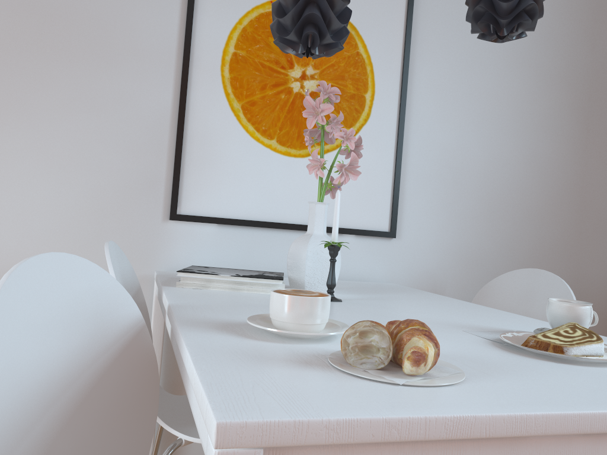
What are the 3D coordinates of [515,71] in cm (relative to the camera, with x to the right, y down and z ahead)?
(89, -59, 205)

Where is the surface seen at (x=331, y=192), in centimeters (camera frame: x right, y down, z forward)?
(12, -8, 143)

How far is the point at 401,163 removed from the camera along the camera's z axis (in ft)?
6.22

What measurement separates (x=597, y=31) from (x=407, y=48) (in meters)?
0.90

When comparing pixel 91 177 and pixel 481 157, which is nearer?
pixel 91 177

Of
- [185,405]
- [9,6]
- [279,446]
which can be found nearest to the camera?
[279,446]

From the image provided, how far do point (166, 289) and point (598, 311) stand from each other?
72.8 inches

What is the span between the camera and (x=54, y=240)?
5.21ft

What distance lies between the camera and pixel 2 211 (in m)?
1.55

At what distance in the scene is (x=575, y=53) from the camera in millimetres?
2134

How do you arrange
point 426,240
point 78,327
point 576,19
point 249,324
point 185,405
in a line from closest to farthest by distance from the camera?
point 78,327 → point 249,324 → point 185,405 → point 426,240 → point 576,19

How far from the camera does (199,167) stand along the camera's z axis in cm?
170

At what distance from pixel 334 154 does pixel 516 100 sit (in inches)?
31.6

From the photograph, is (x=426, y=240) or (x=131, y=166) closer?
(x=131, y=166)

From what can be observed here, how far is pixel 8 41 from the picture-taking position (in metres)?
1.55

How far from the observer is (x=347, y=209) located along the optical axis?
6.06ft

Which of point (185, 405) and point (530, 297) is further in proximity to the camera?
point (530, 297)

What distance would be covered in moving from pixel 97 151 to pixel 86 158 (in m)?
0.04

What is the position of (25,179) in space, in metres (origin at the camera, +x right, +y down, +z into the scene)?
(-0.78, -0.12, 1.57)

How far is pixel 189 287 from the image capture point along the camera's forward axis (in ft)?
4.17

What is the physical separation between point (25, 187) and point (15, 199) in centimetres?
5

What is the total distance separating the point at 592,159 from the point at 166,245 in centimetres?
174

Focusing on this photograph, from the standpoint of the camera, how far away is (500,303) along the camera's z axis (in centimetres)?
177
